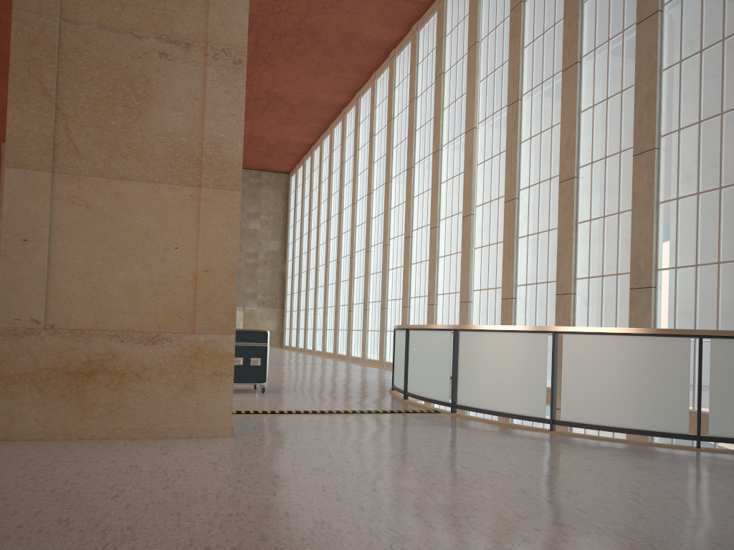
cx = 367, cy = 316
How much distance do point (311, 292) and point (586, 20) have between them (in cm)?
3628

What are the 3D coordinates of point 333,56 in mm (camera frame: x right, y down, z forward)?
(-1912, -14909, 36393)

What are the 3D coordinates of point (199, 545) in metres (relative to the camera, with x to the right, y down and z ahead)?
(-1.18, 1.62, 4.49)

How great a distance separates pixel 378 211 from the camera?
37.1 meters

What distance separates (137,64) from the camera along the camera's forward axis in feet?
28.6

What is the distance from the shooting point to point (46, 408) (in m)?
8.29

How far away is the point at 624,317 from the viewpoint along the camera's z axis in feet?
55.5

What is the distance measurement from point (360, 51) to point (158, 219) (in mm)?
30091

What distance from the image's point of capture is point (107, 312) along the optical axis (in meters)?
8.57

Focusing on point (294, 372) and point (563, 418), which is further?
point (294, 372)

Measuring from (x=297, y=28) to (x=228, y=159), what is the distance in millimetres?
27311

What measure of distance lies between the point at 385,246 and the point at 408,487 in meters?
29.3

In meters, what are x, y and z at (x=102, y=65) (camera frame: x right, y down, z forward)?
(-3.58, -3.40, 8.59)

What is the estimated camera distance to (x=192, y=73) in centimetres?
895

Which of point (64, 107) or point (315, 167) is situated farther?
point (315, 167)

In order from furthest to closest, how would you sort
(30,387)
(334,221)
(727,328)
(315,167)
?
(315,167)
(334,221)
(727,328)
(30,387)

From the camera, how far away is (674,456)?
8699mm

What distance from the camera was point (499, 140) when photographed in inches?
931

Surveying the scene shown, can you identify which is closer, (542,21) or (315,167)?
(542,21)

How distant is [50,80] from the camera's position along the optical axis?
8364mm

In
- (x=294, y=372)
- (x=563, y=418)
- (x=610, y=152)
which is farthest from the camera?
(x=294, y=372)

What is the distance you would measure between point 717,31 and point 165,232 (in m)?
13.3

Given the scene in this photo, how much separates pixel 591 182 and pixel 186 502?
1618 centimetres
